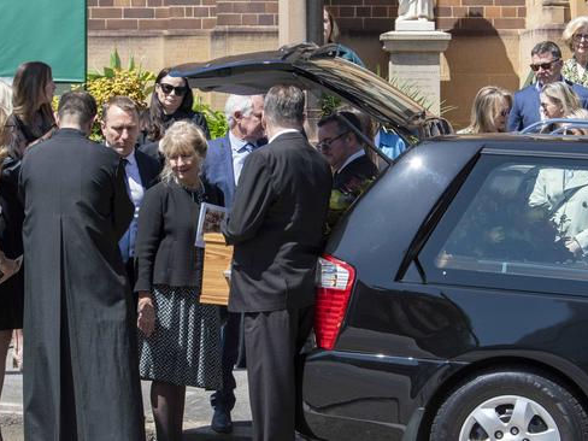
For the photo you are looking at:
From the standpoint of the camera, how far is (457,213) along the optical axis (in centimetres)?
1269

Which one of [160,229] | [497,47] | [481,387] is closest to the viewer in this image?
[481,387]

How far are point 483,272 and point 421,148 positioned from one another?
30.5 inches

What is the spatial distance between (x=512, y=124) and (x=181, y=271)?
4562 millimetres

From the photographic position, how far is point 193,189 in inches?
607

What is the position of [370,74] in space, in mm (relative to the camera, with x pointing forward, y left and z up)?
(15540, -400, 766)

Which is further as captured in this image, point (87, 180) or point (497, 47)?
point (497, 47)

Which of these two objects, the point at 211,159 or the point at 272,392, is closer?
the point at 272,392

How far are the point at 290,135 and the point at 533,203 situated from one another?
5.46ft

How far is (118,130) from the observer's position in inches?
625

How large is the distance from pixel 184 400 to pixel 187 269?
1.80m

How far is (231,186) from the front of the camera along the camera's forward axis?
17.0 meters

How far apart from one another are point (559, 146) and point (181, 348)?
3.12 metres

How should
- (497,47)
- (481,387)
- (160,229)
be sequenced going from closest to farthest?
1. (481,387)
2. (160,229)
3. (497,47)

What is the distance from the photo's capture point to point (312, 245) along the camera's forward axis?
13719 mm

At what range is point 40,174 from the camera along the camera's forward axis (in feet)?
45.7

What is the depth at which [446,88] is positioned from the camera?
3588 centimetres

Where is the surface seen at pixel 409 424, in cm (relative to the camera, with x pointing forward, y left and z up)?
(1238, -48, -85)

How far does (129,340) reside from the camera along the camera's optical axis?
14.1 meters

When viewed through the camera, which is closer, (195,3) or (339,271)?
(339,271)

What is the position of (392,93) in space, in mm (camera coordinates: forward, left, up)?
(15313, -506, 655)

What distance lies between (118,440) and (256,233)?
1.22 m

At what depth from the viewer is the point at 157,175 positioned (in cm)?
1658
